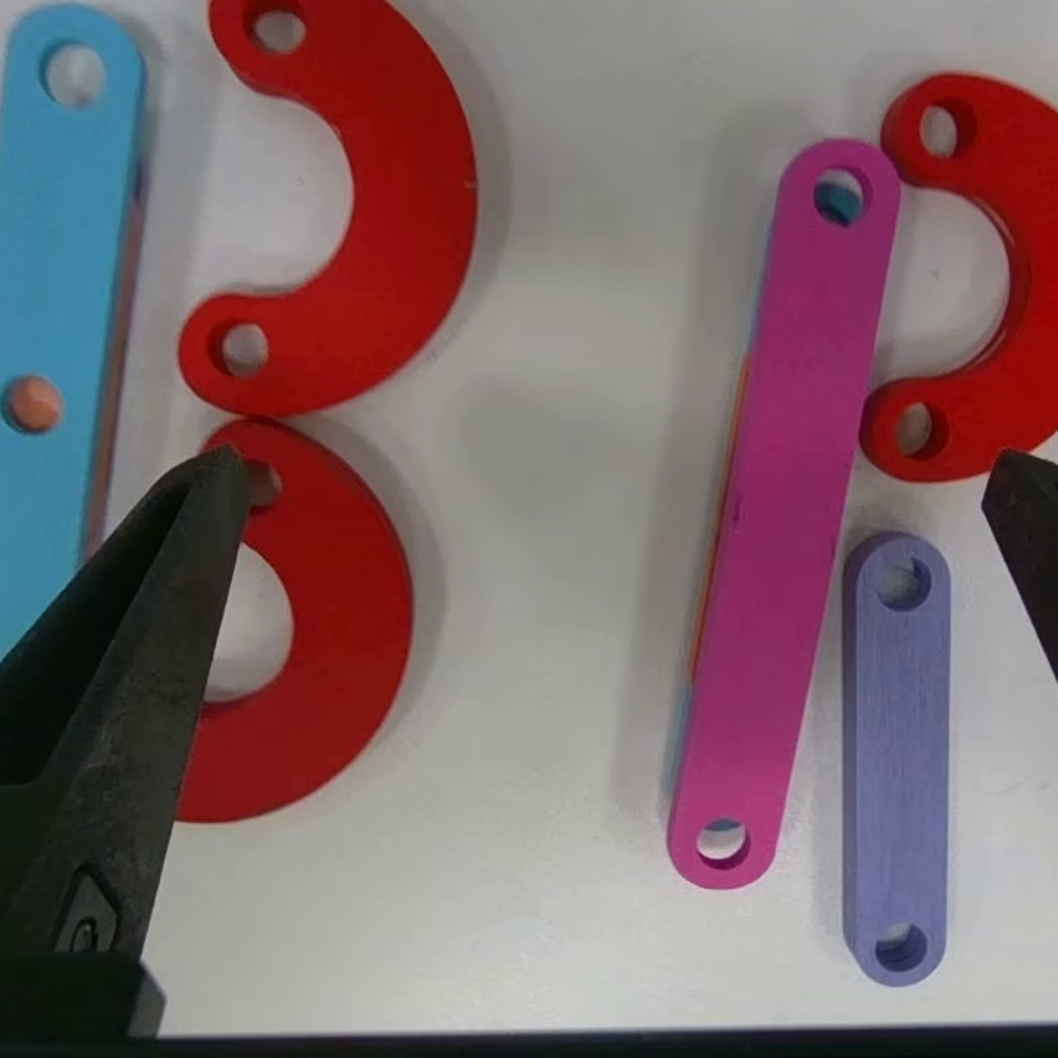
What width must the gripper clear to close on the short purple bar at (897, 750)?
~2.0 cm.

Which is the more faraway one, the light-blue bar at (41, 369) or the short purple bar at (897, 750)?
The short purple bar.

